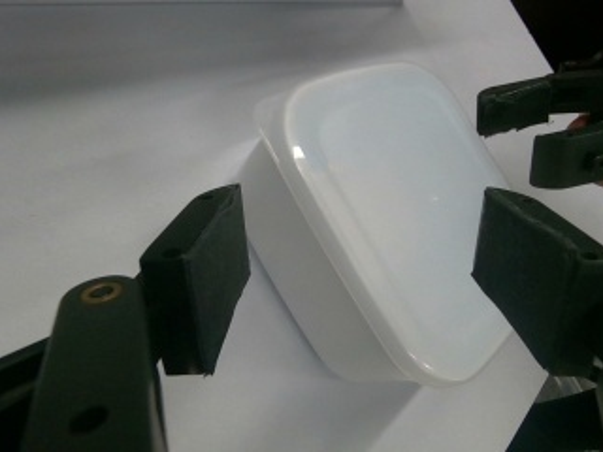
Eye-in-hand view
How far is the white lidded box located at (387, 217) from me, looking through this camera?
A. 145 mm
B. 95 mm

A. 145 mm

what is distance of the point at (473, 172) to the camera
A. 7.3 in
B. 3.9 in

A. 7.3 in

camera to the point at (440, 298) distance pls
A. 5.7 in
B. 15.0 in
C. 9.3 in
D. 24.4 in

A. 5.7 in

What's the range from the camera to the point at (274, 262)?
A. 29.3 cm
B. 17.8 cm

B. 17.8 cm

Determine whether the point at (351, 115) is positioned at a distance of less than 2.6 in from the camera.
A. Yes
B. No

B. No

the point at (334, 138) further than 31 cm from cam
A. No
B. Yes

A. No

